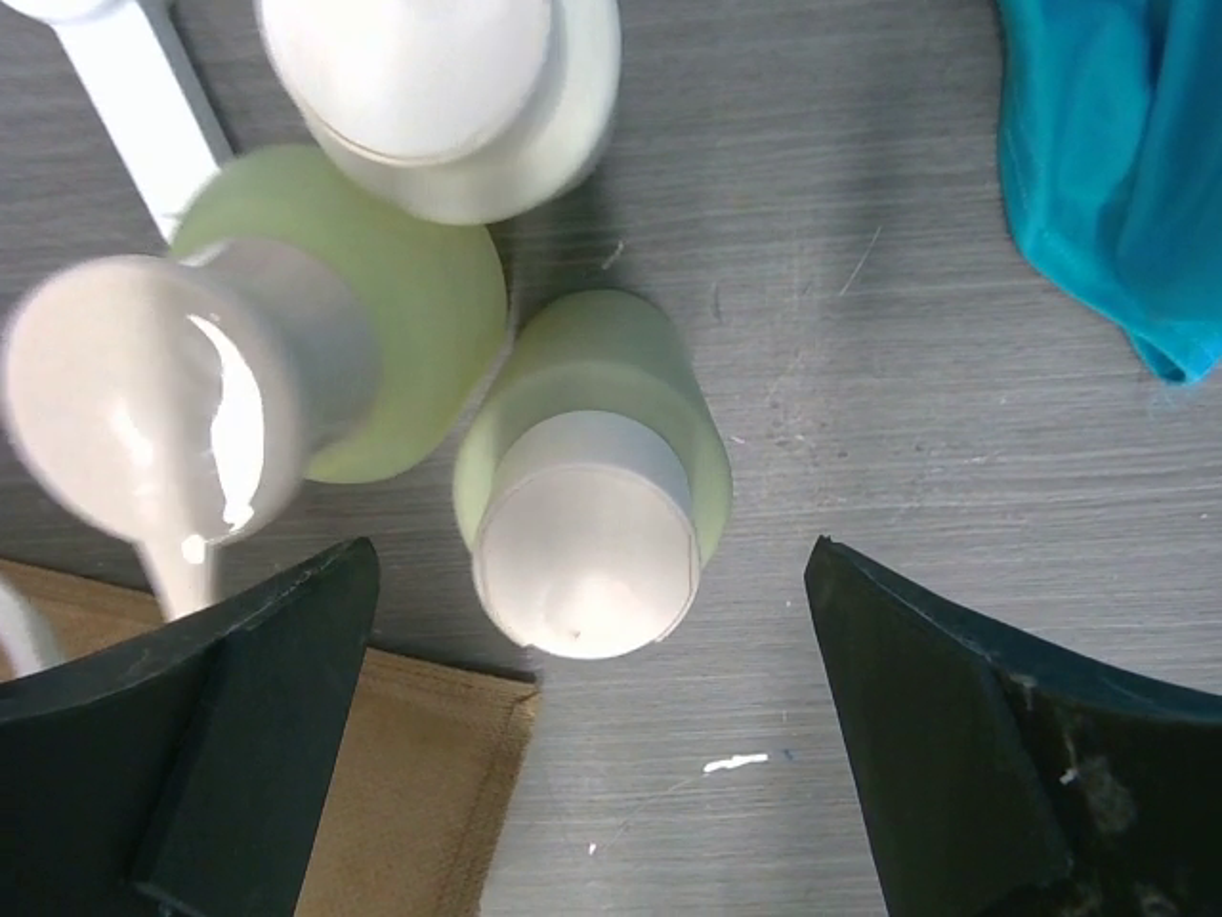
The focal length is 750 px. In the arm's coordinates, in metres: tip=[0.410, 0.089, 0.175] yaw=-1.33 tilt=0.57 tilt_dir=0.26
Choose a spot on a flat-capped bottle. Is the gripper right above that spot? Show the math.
Flat-capped bottle: at (589, 507)
Where the gripper would land: (589, 555)
Gap right in the image ≈ 0.000 m
Gap up in the image ≈ 0.010 m
Image right, in the arm's axes = (cos(yaw), sin(yaw)) = (cos(-1.33), sin(-1.33)) = (0.238, -0.971)
Image up, in the arm's axes = (-sin(yaw), cos(yaw)) = (0.971, 0.238)
Move = gap right × image right + gap up × image up = 0.000 × (0.238, -0.971) + 0.010 × (0.971, 0.238) = (0.010, 0.002) m
Target = tip + move = (0.410, 0.089) + (0.010, 0.002) = (0.420, 0.091) m
Length of the move = √(0.010² + 0.002²) = 0.010 m
Lined up (within 0.02 m)? 0.010 < 0.02, so yes
